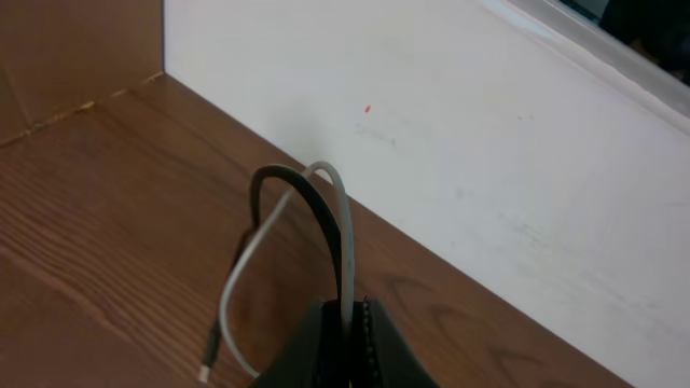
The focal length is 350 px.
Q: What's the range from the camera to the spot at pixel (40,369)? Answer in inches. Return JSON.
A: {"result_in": 13.1}
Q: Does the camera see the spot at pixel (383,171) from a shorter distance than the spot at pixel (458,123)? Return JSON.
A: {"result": false}
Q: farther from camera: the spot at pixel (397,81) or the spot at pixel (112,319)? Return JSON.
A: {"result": "spot at pixel (397,81)"}
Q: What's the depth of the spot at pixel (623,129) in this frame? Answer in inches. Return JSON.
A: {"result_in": 14.9}
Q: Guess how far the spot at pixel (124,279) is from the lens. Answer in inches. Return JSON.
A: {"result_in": 15.9}
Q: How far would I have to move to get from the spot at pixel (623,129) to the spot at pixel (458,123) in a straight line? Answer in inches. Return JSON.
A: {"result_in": 6.9}
